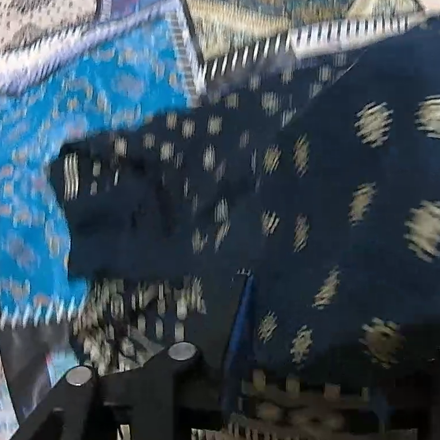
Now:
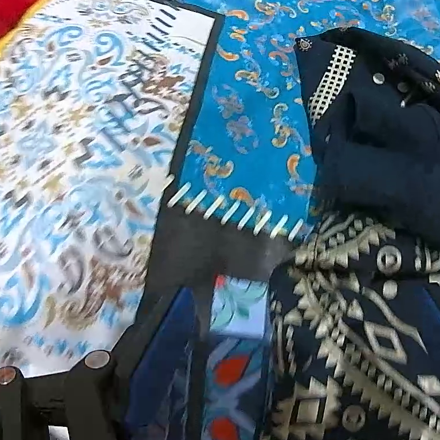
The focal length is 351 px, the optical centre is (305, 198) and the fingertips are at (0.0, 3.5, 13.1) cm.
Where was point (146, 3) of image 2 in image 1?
out of view
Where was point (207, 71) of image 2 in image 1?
out of view
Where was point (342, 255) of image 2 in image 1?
[93, 317]
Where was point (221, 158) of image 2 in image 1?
[20, 281]
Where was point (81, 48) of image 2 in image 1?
out of view
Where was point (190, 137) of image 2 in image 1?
out of view
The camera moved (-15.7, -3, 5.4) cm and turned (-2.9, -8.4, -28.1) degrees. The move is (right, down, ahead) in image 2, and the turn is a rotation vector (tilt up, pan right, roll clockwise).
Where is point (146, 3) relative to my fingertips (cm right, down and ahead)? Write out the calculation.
Same point in image 1: out of view, so can't triangulate
Estimated depth ≈ 19.5 cm
Right of the camera ≈ -10.8 cm
Down from the camera ≈ -13.3 cm
From the fingertips = (right, down, depth) − fingertips = (-10.8, -13.3, 19.5) − (0.0, 3.5, 13.1) = (-10.8, -16.8, 6.4) cm
Between the fingers? no
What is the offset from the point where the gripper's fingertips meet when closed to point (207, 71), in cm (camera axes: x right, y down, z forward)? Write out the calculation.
Same point in image 1: out of view, so can't triangulate
Estimated depth ≈ 19.5 cm
Right of the camera ≈ -5.8 cm
Down from the camera ≈ -7.6 cm
From the fingertips = (right, down, depth) − fingertips = (-5.8, -7.6, 19.5) − (0.0, 3.5, 13.1) = (-5.8, -11.1, 6.4) cm
Between the fingers? no
